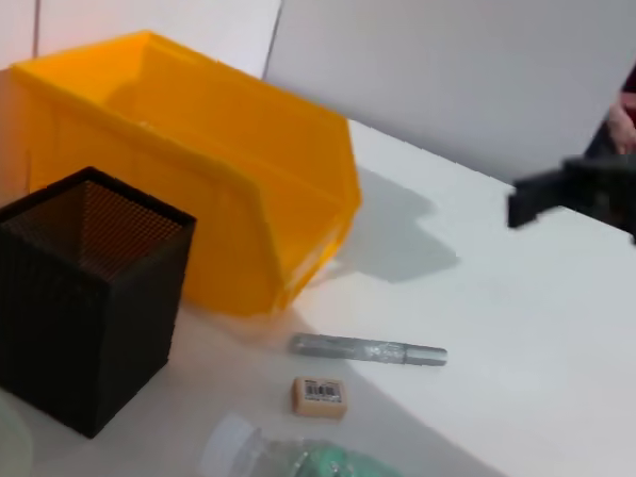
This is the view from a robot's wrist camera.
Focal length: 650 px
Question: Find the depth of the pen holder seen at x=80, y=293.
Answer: 0.301 metres

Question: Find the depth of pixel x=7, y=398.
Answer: 0.357 metres

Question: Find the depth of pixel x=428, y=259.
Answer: 0.589 metres

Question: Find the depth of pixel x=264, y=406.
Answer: 0.398 metres

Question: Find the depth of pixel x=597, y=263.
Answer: 0.665 metres

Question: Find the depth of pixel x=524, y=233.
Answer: 0.679 metres

